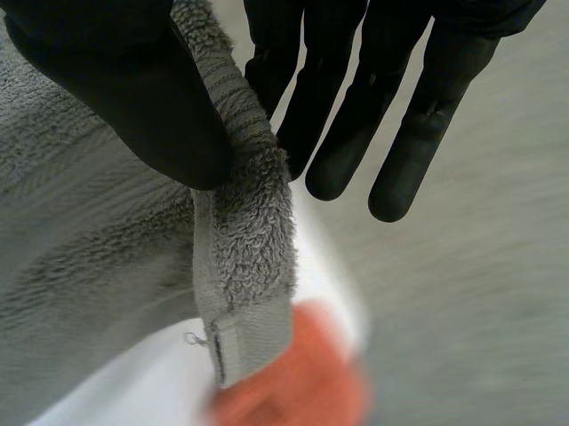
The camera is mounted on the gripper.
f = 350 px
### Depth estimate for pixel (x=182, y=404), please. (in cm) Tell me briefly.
Depth: 31.3 centimeters.

